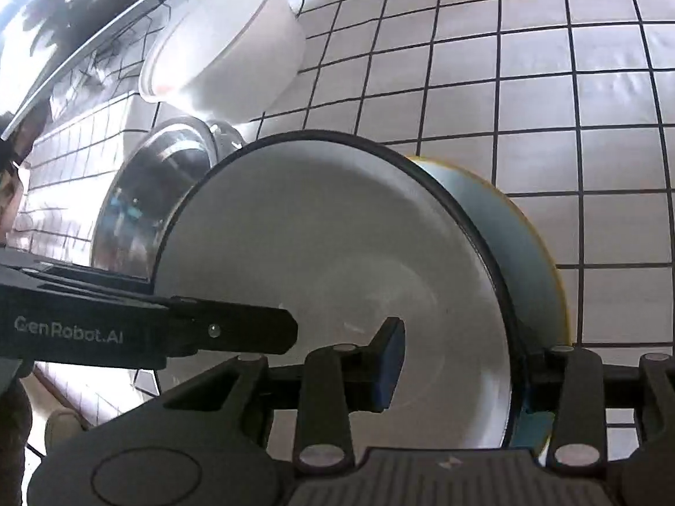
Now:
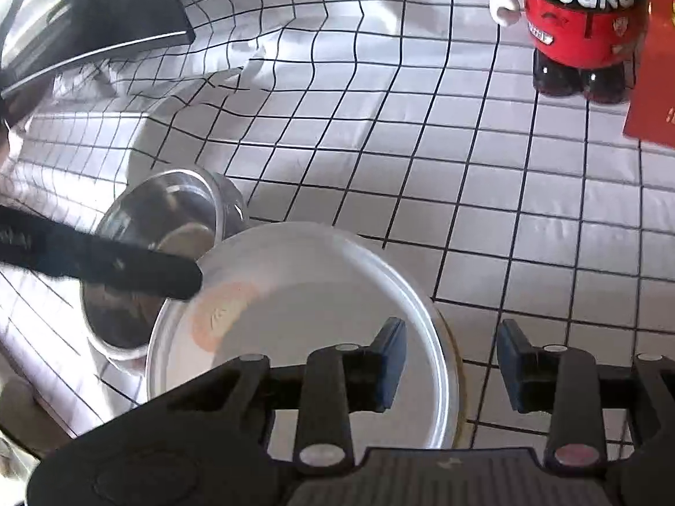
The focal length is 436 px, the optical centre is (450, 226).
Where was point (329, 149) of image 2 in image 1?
[335, 61]
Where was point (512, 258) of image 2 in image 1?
[580, 127]
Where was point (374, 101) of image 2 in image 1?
[376, 0]
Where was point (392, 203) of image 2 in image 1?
[419, 98]
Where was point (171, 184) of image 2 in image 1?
[165, 147]
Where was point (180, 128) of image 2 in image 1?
hidden
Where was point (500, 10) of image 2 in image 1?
out of view
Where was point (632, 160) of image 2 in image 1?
out of view
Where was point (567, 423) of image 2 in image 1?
on the gripper
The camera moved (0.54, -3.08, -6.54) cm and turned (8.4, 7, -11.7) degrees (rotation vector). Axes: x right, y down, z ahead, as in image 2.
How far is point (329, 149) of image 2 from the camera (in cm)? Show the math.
In image 1: (335, 61)
Lens distortion: too large to triangulate
Estimated depth: about 38.2 cm
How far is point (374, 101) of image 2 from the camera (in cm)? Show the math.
In image 1: (376, 0)
Lens distortion: too large to triangulate
Estimated depth: about 40.5 cm
